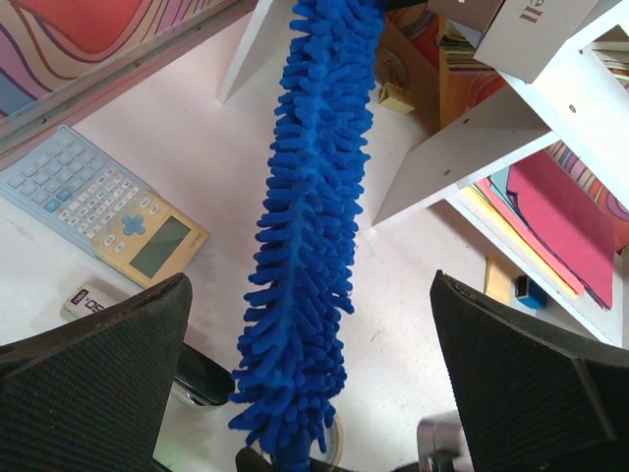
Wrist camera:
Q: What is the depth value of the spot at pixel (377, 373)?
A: Around 43.5 cm
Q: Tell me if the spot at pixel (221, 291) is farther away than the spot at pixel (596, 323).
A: No
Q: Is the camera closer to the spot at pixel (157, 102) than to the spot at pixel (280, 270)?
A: No
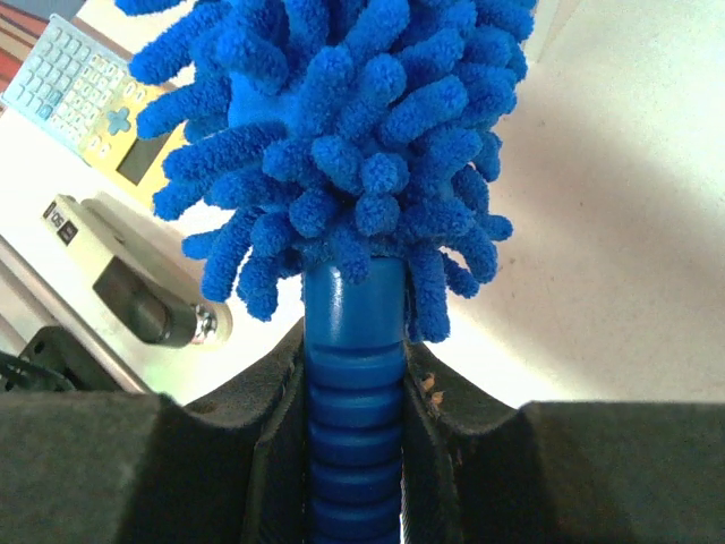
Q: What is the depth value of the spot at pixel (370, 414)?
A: Around 9.8 cm
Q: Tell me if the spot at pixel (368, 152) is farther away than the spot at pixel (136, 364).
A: No
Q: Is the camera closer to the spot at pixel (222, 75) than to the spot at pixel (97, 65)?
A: Yes
